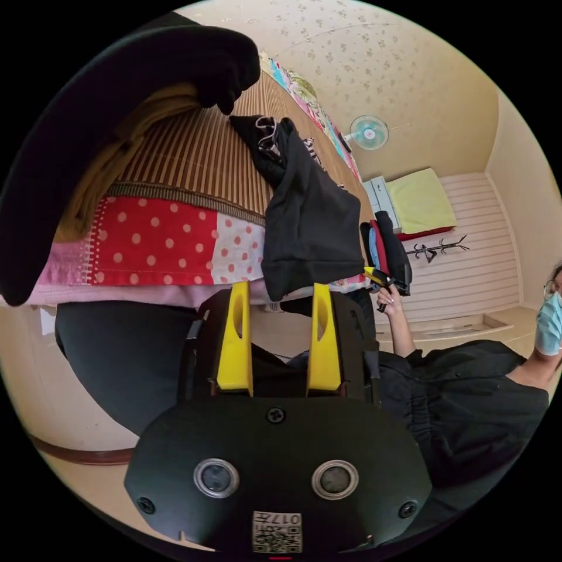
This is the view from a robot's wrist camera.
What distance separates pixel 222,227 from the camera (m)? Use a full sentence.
The z-distance from the camera to pixel 222,227 is 0.176 m.
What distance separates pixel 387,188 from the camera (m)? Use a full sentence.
The z-distance from the camera to pixel 387,188 is 2.043 m.
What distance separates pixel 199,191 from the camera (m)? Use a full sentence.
The z-distance from the camera to pixel 199,191 is 0.149 m.
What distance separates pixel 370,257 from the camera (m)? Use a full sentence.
The z-distance from the camera to pixel 370,257 is 0.848 m.
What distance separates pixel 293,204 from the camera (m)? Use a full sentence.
The z-distance from the camera to pixel 293,204 is 0.235 m.
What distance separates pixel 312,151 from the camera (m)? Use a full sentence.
The z-distance from the camera to pixel 312,151 is 0.393 m.
